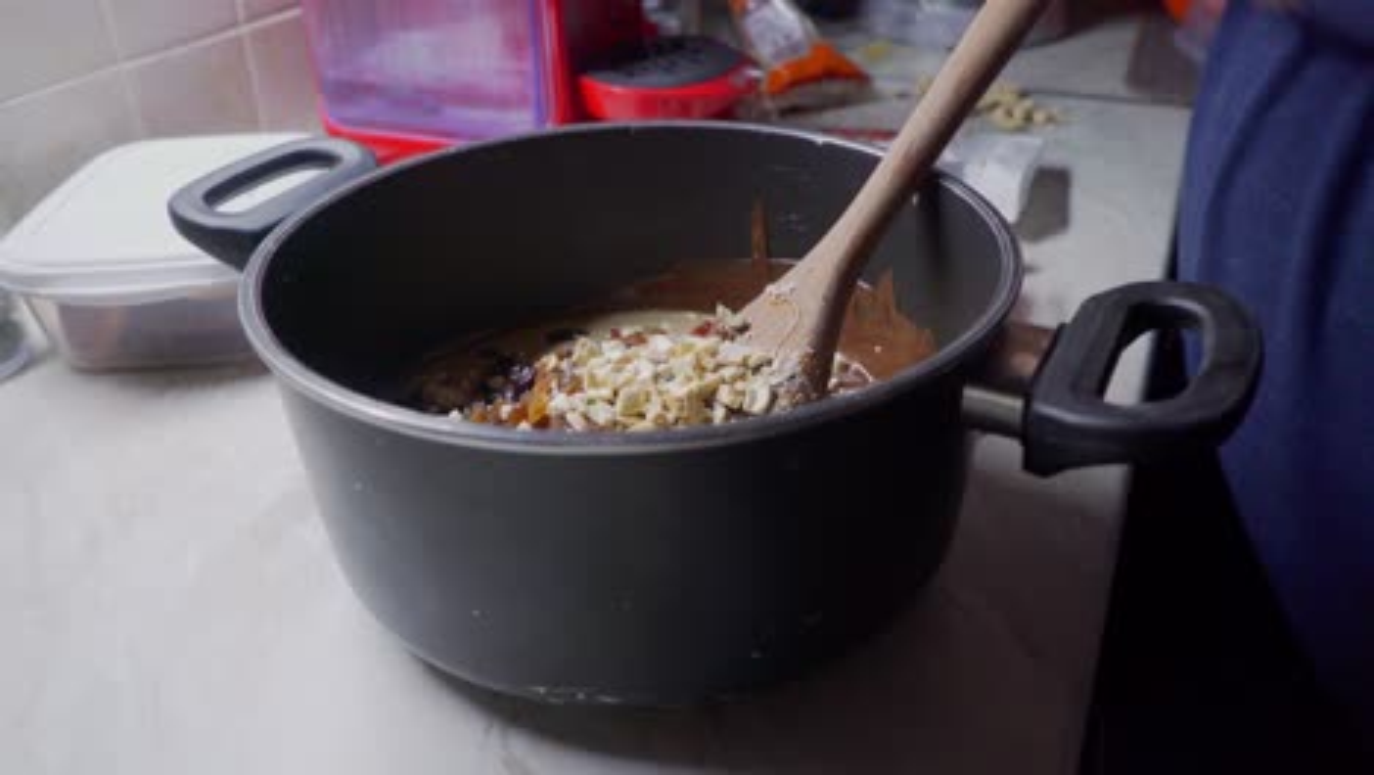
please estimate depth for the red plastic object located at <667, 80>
91.2 centimetres
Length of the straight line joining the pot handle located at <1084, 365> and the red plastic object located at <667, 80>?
43.3 centimetres
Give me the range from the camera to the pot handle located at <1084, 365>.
52.9 centimetres
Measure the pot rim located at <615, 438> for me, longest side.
22.7 centimetres
